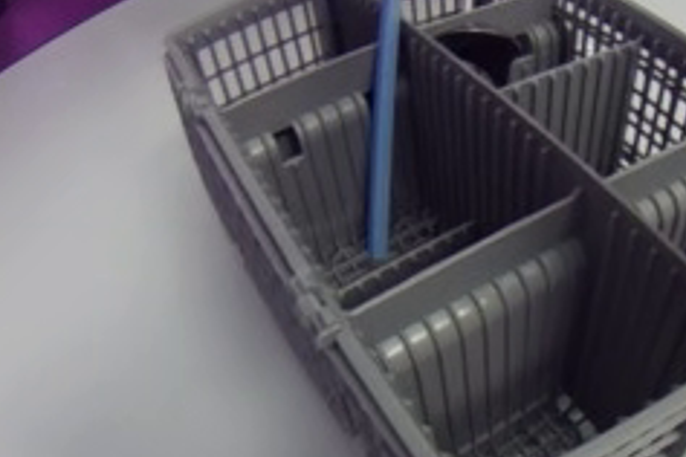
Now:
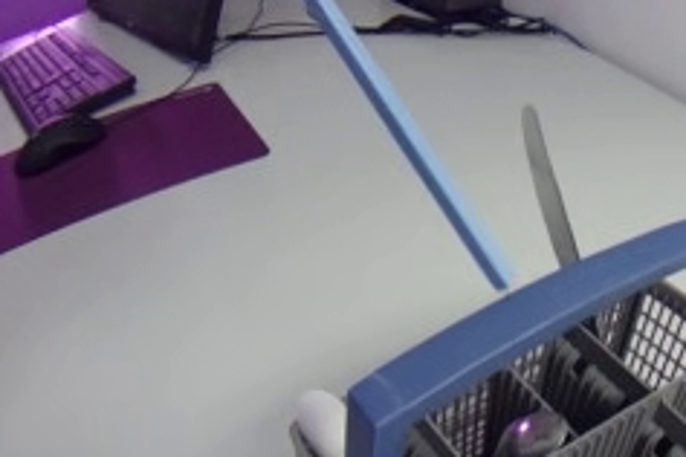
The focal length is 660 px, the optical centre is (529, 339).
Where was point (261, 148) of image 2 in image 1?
out of view
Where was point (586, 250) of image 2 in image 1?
hidden
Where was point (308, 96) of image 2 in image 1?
out of view
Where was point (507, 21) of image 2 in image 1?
out of view
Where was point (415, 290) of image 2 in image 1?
hidden
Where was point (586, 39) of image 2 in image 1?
out of view
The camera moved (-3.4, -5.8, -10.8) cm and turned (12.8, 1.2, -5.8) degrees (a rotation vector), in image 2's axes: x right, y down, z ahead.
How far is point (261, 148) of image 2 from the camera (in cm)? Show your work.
Same point in image 1: out of view, so can't triangulate
Depth ~ 65.4 cm
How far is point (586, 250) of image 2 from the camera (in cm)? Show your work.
Same point in image 1: hidden, so can't triangulate
Depth ~ 58.3 cm
